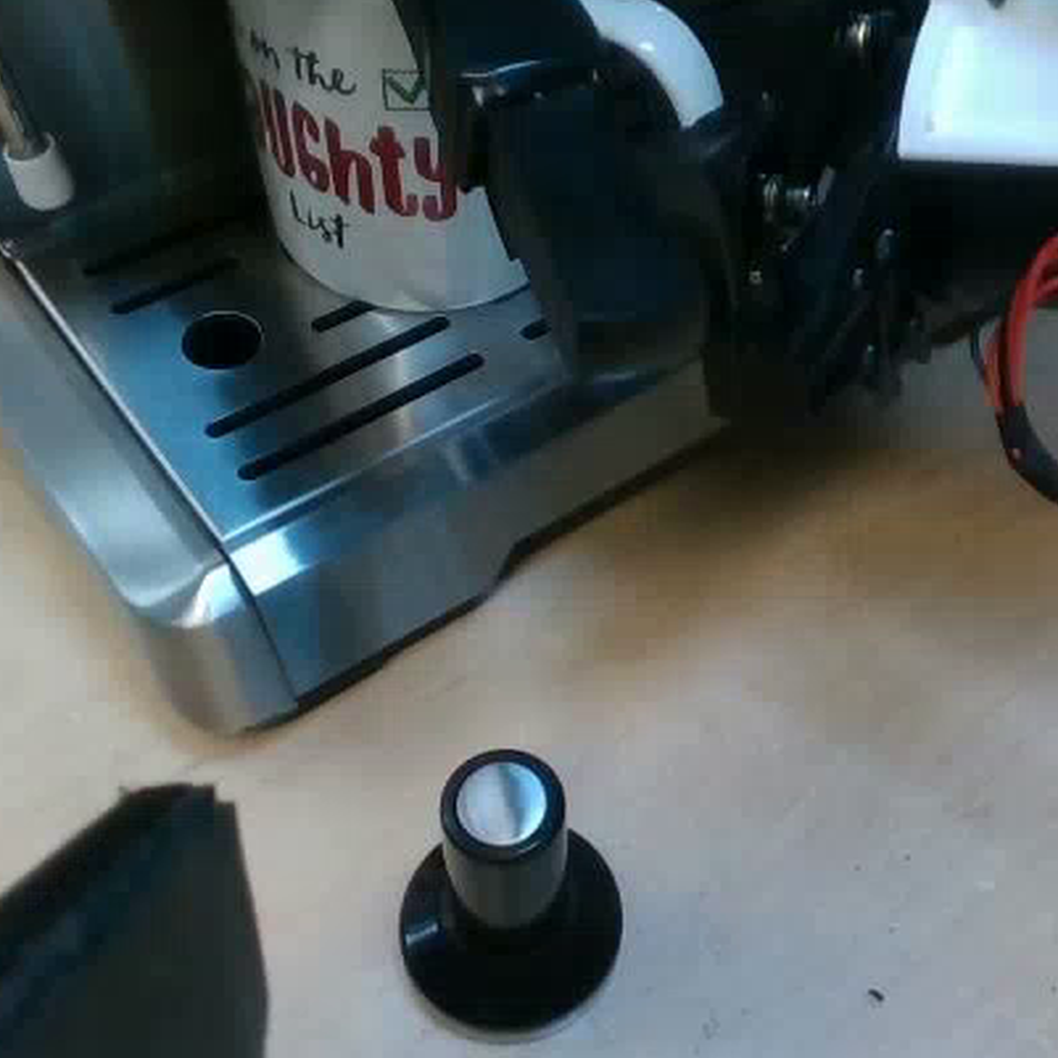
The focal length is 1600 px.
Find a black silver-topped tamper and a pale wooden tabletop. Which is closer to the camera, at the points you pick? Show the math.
Black silver-topped tamper: at (505, 893), depth ≈ 31.8 cm
Pale wooden tabletop: at (922, 650), depth ≈ 41.6 cm
Depths: 31.8 < 41.6
Closer to the camera: black silver-topped tamper
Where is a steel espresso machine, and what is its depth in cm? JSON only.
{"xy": [339, 518], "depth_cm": 36.3}
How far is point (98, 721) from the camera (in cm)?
38.8
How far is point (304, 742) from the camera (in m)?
0.39
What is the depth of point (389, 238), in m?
0.38
